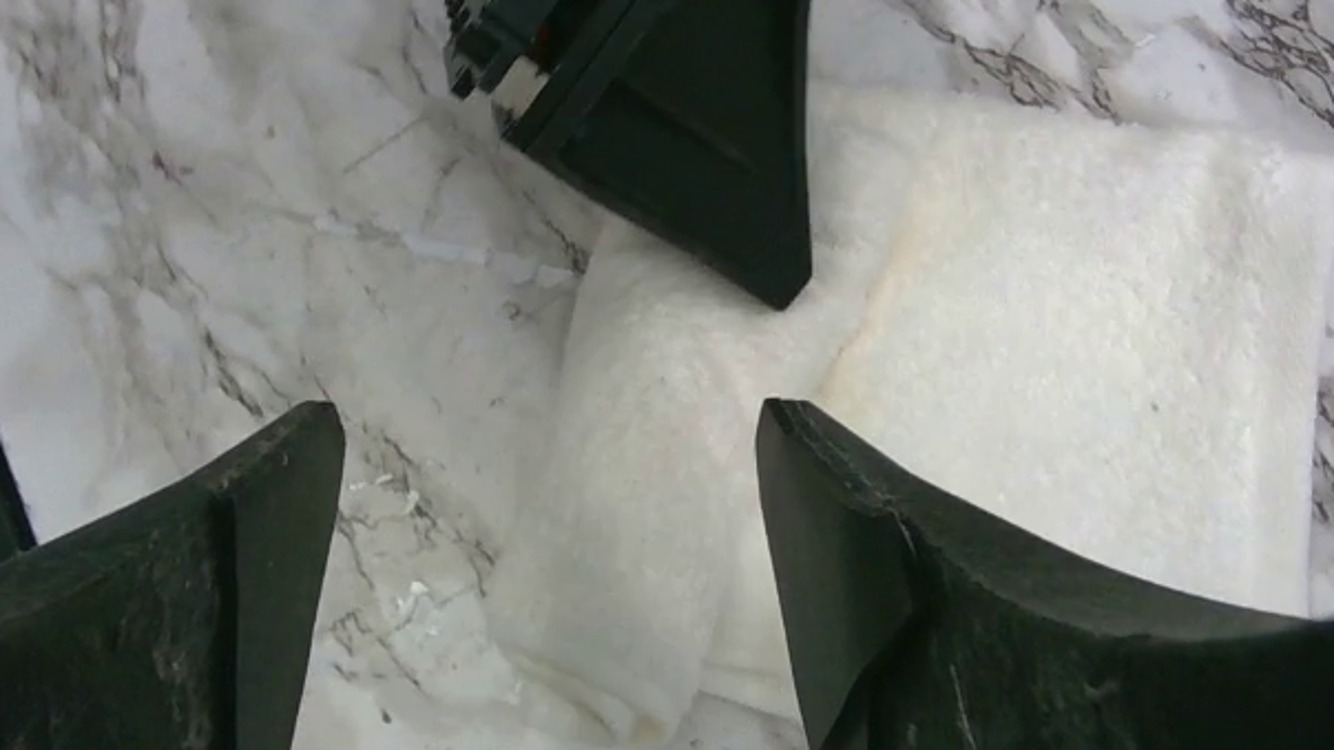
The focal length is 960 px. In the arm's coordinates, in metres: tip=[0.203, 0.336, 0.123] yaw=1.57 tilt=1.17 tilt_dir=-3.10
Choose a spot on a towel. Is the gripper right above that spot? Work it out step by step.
Towel: pixel (1054, 326)
Where the gripper would land: (590, 475)
Gap right in the image ≈ 0.122 m
Gap up in the image ≈ 0.040 m
Image right, in the arm's axes = (cos(yaw), sin(yaw)) = (cos(1.57), sin(1.57)) = (0.001, 1.000)
Image up, in the arm's axes = (-sin(yaw), cos(yaw)) = (-1.000, 0.001)
Move = gap right * image right + gap up * image up = 0.122 * (0.001, 1.000) + 0.040 * (-1.000, 0.001) = (-0.040, 0.122) m
New position = tip + move = (0.203, 0.336) + (-0.040, 0.122) = (0.163, 0.458) m
Distance to move = sqrt((-0.040)^2 + 0.122^2) = 0.128 m
Lined up (within 0.02 m)? 0.128 >= 0.02, so no
